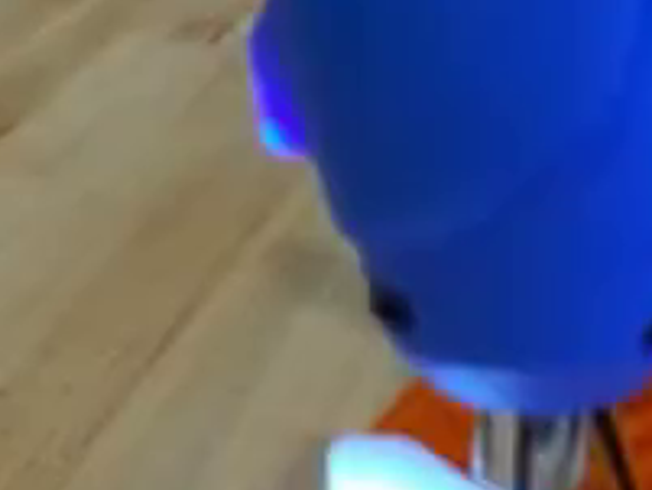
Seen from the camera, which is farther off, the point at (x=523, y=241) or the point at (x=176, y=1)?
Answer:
The point at (x=176, y=1), by depth.
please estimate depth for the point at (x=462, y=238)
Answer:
0.096 meters or so.
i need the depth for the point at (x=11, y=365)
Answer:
0.420 meters, roughly.
